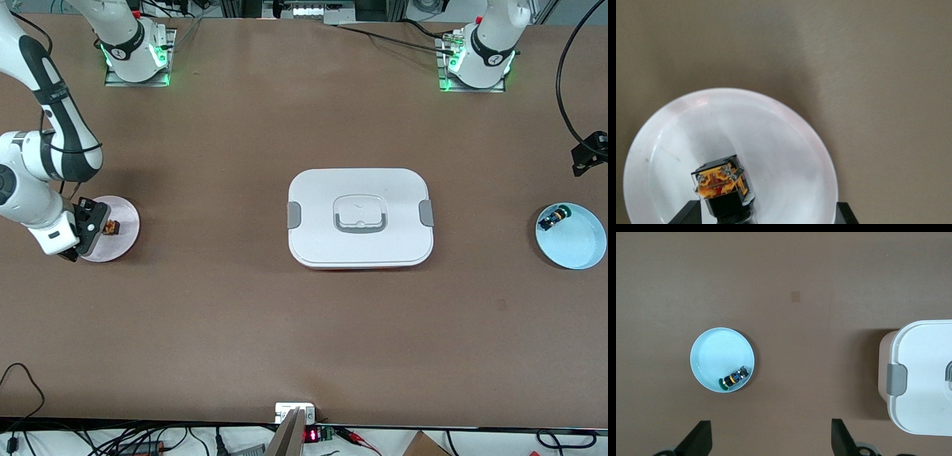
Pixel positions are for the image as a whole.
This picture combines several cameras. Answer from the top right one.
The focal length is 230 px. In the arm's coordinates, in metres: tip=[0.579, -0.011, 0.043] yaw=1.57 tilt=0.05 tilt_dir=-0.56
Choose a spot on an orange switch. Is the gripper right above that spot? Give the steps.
Orange switch: at (723, 198)
Spot straight below the gripper: (774, 183)
Offset right in the image ≈ -0.039 m
Offset up in the image ≈ -0.002 m
Image right, in the arm's axes = (cos(yaw), sin(yaw)) = (cos(1.57), sin(1.57)) = (0.001, 1.000)
Image up, in the arm's axes = (-sin(yaw), cos(yaw)) = (-1.000, 0.001)
Move = offset right × image right + offset up × image up = -0.039 × (0.001, 1.000) + (-0.002) × (-1.000, 0.001) = (0.002, -0.039) m
Target = tip + move = (0.579, -0.011) + (0.002, -0.039) = (0.581, -0.050) m
Length of the move = √(0.002² + (-0.039)²) = 0.039 m
Lined up (within 0.02 m)? 0.039 ≥ 0.02, so no
